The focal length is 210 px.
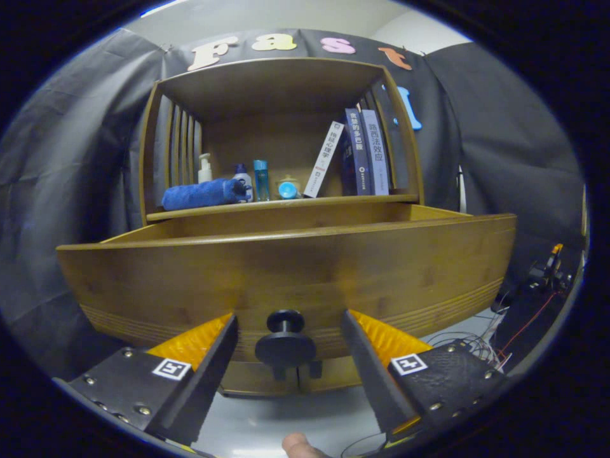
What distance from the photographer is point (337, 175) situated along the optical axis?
0.65 meters

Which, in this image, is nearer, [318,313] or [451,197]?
[318,313]

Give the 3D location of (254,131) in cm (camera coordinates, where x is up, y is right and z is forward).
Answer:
(39.3, -17.0, 64.3)

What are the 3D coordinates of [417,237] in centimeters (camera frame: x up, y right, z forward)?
(-0.7, 8.5, 14.1)

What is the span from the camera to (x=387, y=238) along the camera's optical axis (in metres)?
0.14

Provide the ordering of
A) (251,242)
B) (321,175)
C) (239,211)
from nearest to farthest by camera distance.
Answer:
(251,242) < (239,211) < (321,175)

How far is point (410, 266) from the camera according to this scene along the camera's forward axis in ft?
0.48

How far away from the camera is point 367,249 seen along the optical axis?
0.14 meters

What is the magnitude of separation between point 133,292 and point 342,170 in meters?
0.61

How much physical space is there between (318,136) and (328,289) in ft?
2.21

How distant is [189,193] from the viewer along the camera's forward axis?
0.38 m

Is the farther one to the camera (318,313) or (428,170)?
(428,170)

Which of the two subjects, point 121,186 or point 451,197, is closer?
point 121,186

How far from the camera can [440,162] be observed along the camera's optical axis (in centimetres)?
76.8

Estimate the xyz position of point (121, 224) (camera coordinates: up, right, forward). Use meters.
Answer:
(0.033, -0.722, 0.584)

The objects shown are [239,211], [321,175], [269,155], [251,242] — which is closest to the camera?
[251,242]

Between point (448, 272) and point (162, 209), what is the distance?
1.638 ft

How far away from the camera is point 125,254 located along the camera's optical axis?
0.395 ft

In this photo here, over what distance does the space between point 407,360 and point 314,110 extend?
0.79 metres

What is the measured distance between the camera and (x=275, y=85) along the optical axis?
44.1 cm

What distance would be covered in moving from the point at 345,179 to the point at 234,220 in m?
0.35

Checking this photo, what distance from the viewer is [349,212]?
40.9 centimetres

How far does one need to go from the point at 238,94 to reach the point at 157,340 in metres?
0.67
